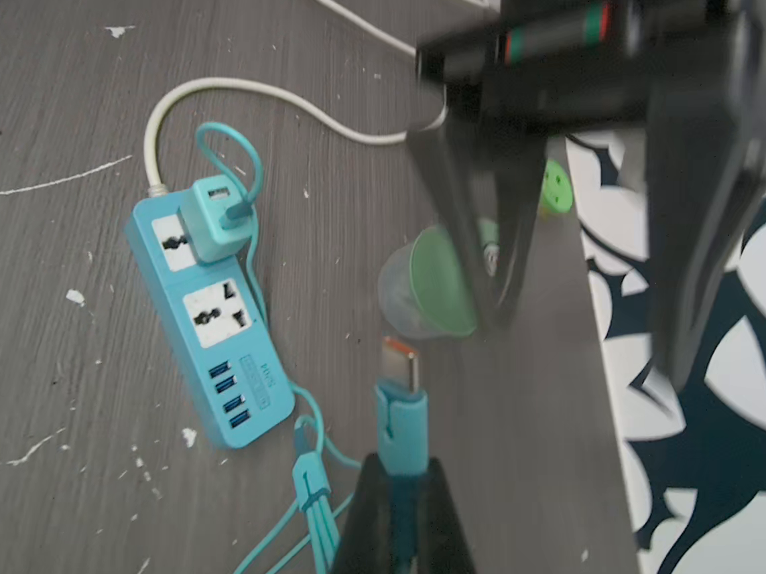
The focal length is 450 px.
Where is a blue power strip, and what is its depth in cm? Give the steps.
Location: (217, 331)
Edge pixels: (162, 196), (258, 436)
Size in pixels = √((258 - 162)² + (436 - 196)²) = 258 px
True size ≈ 15.6 cm
Depth = focal length · true size / size in pixels = 450 · 15.6 / 258 = 27.2 cm
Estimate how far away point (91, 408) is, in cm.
26.0
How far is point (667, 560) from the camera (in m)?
0.542
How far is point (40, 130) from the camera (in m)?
0.289
